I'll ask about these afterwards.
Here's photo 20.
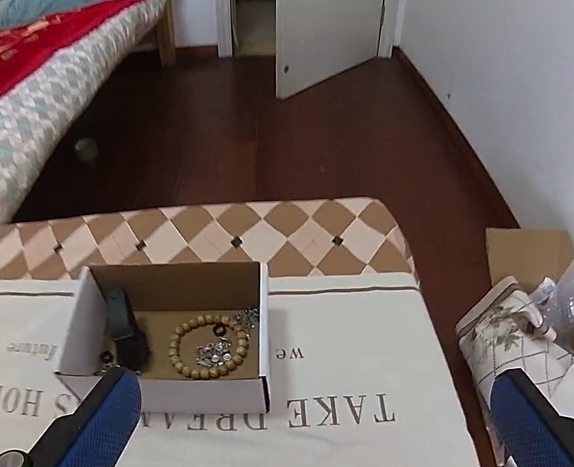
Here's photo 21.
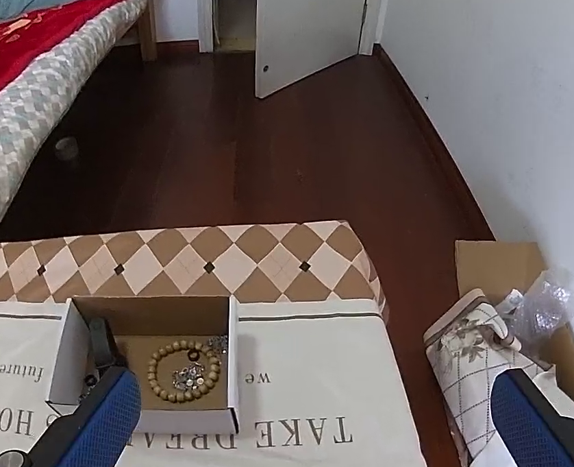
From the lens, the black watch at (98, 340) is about 389 mm away.
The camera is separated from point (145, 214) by 1233 mm.
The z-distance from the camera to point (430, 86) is 1521 mm.
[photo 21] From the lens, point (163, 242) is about 553 mm away.
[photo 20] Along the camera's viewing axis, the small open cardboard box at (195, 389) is 312 mm out.
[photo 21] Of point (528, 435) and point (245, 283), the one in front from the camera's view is point (528, 435).
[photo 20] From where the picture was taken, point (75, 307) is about 347 mm away.
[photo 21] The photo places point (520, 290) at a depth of 811 mm.
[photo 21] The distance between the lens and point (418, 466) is 359 mm.
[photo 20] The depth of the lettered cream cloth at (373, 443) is 329 mm.
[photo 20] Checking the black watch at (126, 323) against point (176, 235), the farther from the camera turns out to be point (176, 235).
